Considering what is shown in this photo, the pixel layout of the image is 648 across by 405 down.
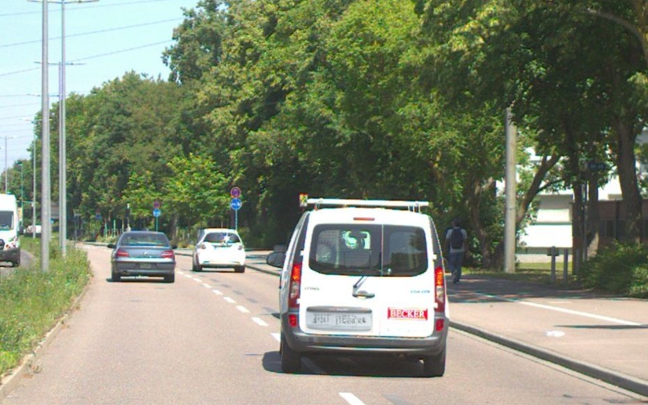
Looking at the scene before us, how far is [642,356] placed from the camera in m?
26.8

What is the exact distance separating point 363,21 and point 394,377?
5348 centimetres

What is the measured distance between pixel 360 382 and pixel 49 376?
120 inches

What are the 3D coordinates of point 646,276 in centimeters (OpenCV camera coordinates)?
(671, 154, 4980)

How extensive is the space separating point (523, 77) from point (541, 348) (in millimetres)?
20856

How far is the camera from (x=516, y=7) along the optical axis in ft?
147

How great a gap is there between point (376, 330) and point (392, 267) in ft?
2.13

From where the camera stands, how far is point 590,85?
52865 mm

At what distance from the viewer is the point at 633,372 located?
2485 centimetres

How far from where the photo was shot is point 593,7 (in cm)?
4565

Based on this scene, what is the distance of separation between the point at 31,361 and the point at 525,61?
2858 cm

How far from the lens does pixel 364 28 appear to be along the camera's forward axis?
77306mm

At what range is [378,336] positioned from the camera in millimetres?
24219

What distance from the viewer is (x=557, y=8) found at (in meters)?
50.8

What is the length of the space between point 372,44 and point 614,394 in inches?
2107

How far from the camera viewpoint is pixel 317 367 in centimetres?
2490

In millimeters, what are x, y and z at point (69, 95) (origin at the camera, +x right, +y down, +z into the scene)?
(-5266, -2194, 49320)

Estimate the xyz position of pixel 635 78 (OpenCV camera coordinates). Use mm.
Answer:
(6927, -2739, 53275)
